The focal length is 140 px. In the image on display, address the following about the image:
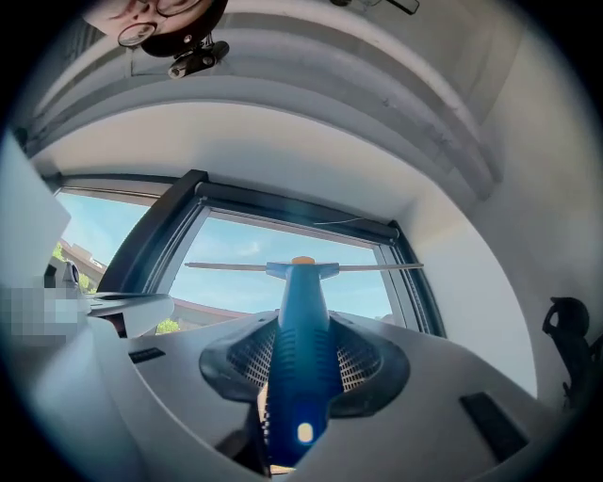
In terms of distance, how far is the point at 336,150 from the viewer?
15.89 inches

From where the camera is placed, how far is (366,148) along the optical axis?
1.280 feet

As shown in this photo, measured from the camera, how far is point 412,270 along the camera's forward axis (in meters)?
0.471

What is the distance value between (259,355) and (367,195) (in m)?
0.607

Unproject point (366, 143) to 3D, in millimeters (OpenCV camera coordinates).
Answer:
(203, -317, 378)

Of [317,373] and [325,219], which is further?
[325,219]

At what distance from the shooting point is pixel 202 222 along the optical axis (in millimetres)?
423

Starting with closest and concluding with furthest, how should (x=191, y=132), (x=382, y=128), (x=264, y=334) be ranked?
(x=264, y=334) → (x=191, y=132) → (x=382, y=128)

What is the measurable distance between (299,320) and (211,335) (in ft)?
0.183

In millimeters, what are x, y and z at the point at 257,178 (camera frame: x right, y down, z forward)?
(-168, -236, 482)

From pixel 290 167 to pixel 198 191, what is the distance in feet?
1.046

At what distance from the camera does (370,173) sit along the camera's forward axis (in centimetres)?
46.1

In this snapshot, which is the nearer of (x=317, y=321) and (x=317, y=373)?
(x=317, y=373)

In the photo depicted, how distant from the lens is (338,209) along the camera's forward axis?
59.7 centimetres

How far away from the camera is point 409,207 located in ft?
1.831

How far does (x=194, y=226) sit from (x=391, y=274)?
0.750 meters

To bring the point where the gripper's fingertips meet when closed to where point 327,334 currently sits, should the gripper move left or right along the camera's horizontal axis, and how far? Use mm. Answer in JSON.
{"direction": "right", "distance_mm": 23}

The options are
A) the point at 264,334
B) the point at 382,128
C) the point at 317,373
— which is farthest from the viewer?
the point at 382,128

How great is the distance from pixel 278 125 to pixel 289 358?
1.641ft

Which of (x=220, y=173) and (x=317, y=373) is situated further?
(x=220, y=173)

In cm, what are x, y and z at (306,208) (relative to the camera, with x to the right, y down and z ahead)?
(1.1, -11.7, 47.8)

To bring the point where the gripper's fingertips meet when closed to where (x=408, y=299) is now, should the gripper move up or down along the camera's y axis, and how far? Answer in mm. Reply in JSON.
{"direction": "down", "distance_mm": 157}

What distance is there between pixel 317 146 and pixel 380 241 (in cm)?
43.1

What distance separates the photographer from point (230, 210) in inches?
16.20

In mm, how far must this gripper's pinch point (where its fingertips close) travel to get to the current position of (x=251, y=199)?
411

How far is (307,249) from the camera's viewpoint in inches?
24.05

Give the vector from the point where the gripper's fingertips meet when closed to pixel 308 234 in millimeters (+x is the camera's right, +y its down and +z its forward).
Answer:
(29, -87, 508)
